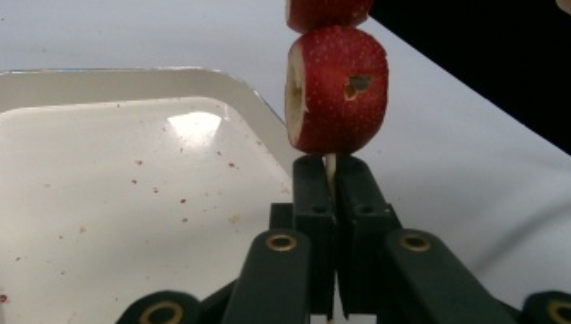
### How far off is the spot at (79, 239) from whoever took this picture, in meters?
0.142

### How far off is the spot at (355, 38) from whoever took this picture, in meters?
0.084

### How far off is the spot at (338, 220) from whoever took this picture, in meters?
0.085

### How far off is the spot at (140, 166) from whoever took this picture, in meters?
0.180

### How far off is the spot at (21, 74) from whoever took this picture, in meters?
0.178

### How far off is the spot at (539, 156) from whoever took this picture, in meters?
0.354

